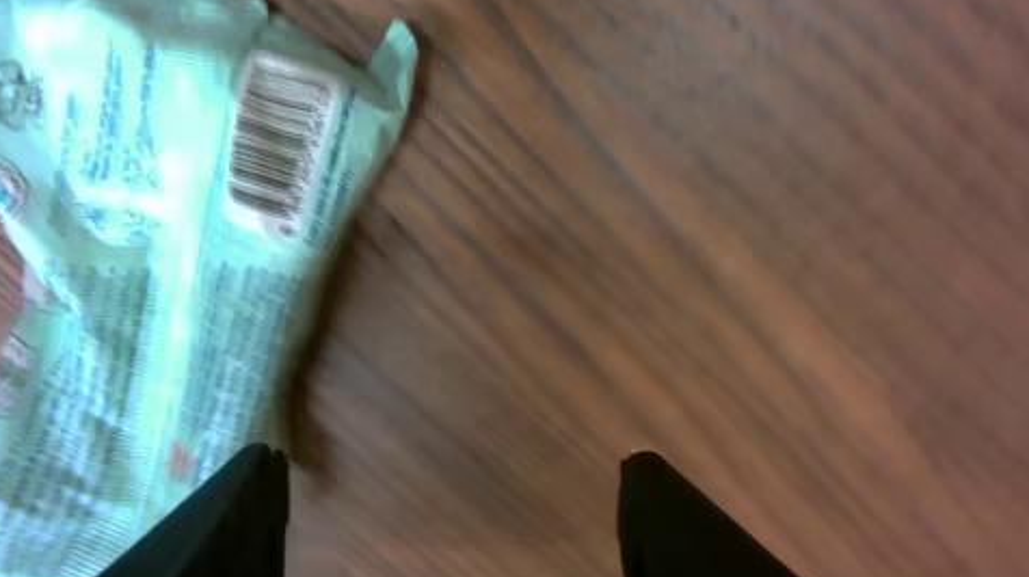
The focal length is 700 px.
> Am I right that the white barcode label is wider than 3.4 centimetres?
a: No b: Yes
a
> what length is the white barcode label
a: 6 centimetres b: 3 centimetres
b
> Please estimate how far the pale green printed packet at pixel x=180, y=135 lies from the white barcode label at pixel x=290, y=98. No need to be exact.
2 centimetres
